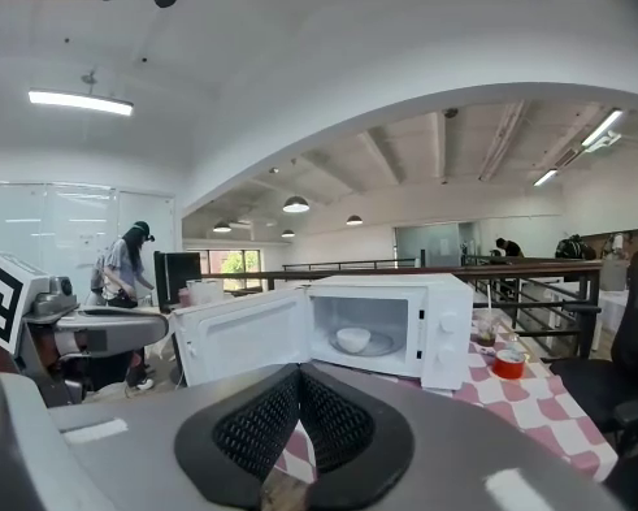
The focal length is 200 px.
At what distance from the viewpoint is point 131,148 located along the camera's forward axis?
2121mm

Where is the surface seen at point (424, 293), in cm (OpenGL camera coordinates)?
(24.5, -8.5, -42.6)

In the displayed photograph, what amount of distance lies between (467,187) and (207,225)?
6927mm

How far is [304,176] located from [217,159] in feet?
9.209

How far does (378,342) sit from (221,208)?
526.5 centimetres

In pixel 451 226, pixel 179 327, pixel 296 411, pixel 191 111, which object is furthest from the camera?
pixel 451 226

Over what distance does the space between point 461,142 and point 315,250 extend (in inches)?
186.56

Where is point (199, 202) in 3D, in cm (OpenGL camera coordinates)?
(-190.4, 87.7, -276.4)

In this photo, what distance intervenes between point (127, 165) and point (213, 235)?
9.285ft

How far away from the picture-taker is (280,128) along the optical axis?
175.7 cm

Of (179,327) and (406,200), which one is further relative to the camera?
(406,200)

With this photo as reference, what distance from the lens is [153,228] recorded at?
2533 millimetres

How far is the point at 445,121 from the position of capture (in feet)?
9.005

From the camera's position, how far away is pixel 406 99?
114.4cm

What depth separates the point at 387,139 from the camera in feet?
12.697

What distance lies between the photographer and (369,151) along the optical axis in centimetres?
428.5

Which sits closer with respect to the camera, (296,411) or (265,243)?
(296,411)

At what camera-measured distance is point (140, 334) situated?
13.4 centimetres

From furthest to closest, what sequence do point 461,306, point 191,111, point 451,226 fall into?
point 451,226, point 191,111, point 461,306

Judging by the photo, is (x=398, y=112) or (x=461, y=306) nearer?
(x=461, y=306)

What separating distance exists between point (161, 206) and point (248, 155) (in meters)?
1.944

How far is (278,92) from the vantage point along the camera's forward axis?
176.1 cm

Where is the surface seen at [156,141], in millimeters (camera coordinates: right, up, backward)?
(-2714, 2003, -2432)
